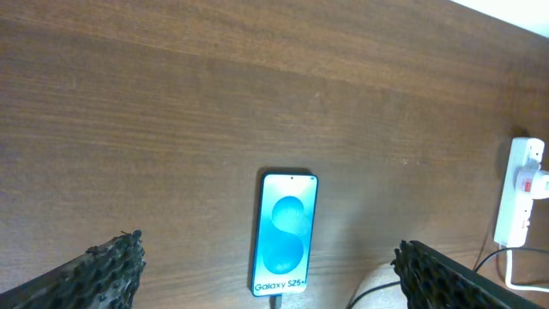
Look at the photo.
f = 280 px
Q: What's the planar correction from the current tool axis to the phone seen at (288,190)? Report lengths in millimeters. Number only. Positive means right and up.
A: (17, -117)
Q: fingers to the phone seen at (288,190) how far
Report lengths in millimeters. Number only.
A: 248
